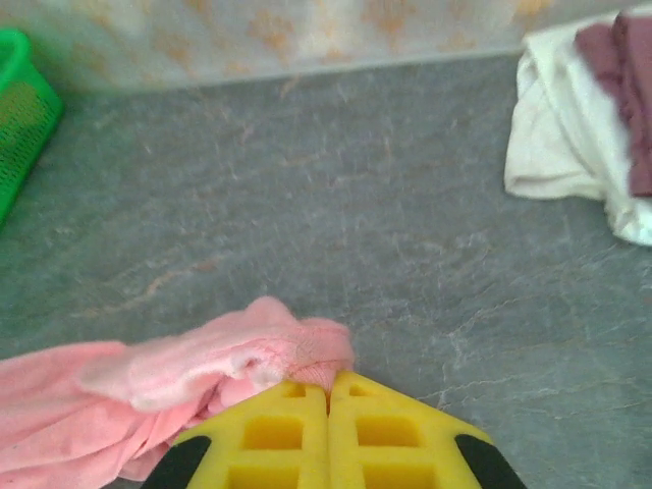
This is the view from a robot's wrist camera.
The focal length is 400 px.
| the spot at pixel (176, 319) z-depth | 37.9 cm. |
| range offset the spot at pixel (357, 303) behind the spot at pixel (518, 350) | 4.9 cm. |
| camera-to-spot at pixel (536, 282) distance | 30.4 cm. |
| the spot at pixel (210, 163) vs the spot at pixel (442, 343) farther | The spot at pixel (210, 163). |
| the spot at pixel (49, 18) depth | 50.4 cm. |
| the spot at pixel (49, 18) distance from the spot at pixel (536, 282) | 63.7 cm. |
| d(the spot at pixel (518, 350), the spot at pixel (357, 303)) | 12.7 cm. |
